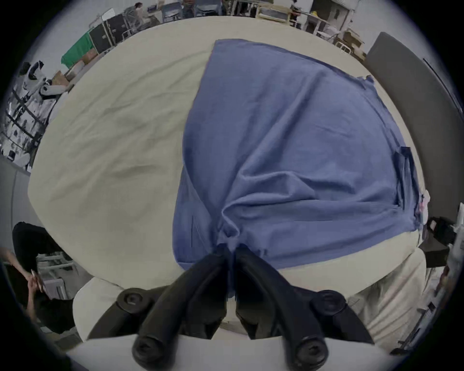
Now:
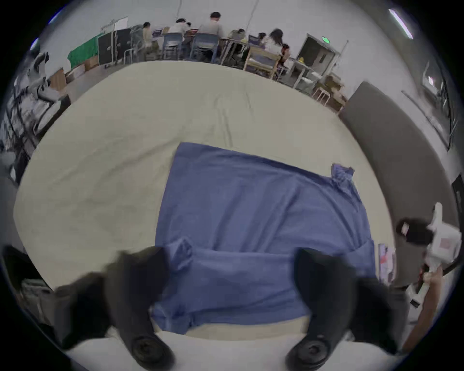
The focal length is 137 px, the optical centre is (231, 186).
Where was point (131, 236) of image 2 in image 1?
[159, 120]
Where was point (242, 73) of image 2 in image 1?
[255, 19]
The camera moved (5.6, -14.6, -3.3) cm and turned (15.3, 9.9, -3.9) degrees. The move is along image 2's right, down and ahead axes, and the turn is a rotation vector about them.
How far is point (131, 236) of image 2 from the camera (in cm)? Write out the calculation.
Same point in image 1: (159, 120)
Lens distortion: too large to triangulate
Depth ≈ 19.3 cm
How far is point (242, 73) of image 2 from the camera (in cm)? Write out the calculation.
Same point in image 1: (255, 19)
Lens distortion: too large to triangulate
Depth ≈ 78.7 cm
